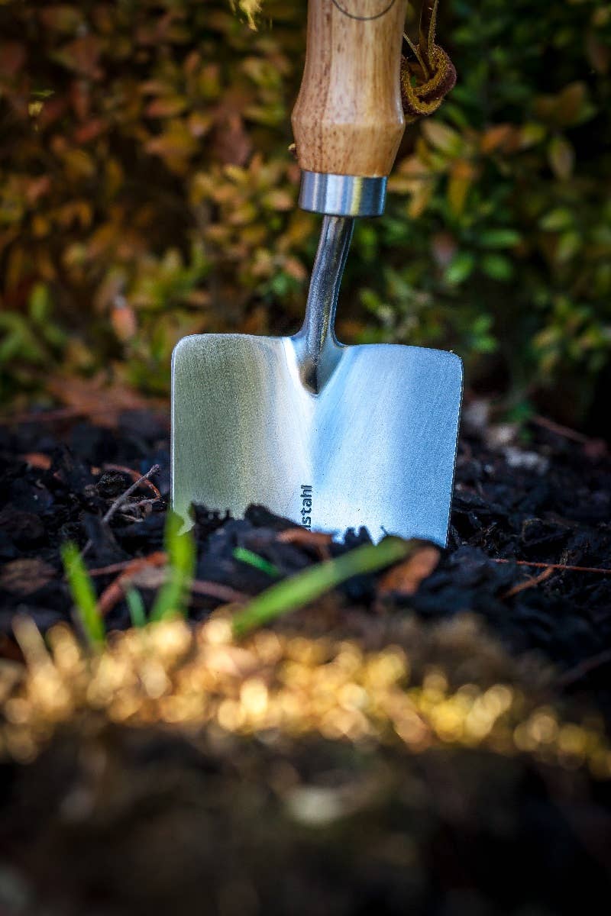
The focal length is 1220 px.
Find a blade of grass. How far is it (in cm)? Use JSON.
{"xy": [318, 582], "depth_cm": 29.0}
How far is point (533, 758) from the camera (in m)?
0.27
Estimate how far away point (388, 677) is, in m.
0.28
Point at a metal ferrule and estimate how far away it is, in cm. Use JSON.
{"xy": [343, 194], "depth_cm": 36.8}
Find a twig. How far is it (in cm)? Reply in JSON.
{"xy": [121, 502], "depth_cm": 36.2}
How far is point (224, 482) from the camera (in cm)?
38.4
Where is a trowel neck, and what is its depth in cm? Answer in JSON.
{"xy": [323, 302], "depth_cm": 39.5}
